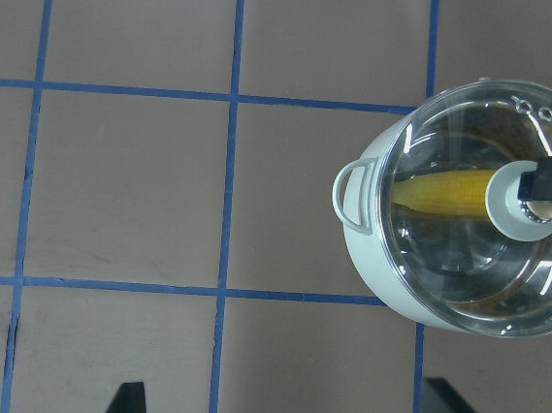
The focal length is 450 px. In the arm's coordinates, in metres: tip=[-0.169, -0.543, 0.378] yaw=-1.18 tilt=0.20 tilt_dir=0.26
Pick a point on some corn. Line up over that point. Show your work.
Corn: at (449, 193)
Spot straight below the gripper: (247, 305)
Gap right in the image ≈ 0.207 m
Gap up in the image ≈ 0.118 m
Image right, in the arm's axes = (cos(yaw), sin(yaw)) = (cos(-1.18), sin(-1.18)) = (0.381, -0.925)
Image up, in the arm's axes = (-sin(yaw), cos(yaw)) = (0.925, 0.381)
Move = gap right × image right + gap up × image up = 0.207 × (0.381, -0.925) + 0.118 × (0.925, 0.381) = (0.188, -0.147) m
Target = tip + move = (-0.169, -0.543) + (0.188, -0.147) = (0.019, -0.690) m
Length of the move = √(0.188² + (-0.147)²) = 0.239 m
Lined up before moving (within 0.02 m)? 0.239 ≥ 0.02, so no
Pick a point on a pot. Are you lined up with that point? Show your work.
Pot: at (442, 210)
Spot straight below the gripper: (247, 305)
Gap right in the image ≈ 0.205 m
Gap up in the image ≈ 0.102 m
Image right, in the arm's axes = (cos(yaw), sin(yaw)) = (cos(-1.18), sin(-1.18)) = (0.381, -0.925)
Image up, in the arm's axes = (-sin(yaw), cos(yaw)) = (0.925, 0.381)
Move = gap right × image right + gap up × image up = 0.205 × (0.381, -0.925) + 0.102 × (0.925, 0.381) = (0.172, -0.151) m
Target = tip + move = (-0.169, -0.543) + (0.172, -0.151) = (0.003, -0.694) m
Length of the move = √(0.172² + (-0.151)²) = 0.229 m
Lined up (within 0.02 m)? 0.229 ≥ 0.02, so no
